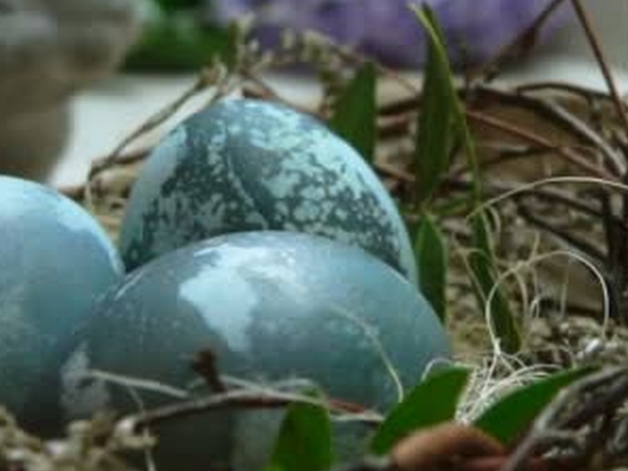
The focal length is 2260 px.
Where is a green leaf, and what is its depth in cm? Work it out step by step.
Location: (433, 114)
Edges: (426, 203), (433, 11)
Span in pixels = sqrt((433 - 426)^2 + (203 - 11)^2) = 192 px
Real span ≈ 3.1 cm
Depth = focal length * real span / span in pixels = 2260 * 3.1 / 192 = 36.5 cm
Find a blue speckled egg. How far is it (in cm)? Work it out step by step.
Location: (252, 339)
Edges: (64, 374), (431, 310)
Span in pixels = sqrt((431 - 64)^2 + (374 - 310)^2) = 373 px
Real span ≈ 5.0 cm
Depth = focal length * real span / span in pixels = 2260 * 5.0 / 373 = 30.3 cm
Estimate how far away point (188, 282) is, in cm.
30.6
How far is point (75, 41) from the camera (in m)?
0.509
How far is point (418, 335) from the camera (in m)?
0.312
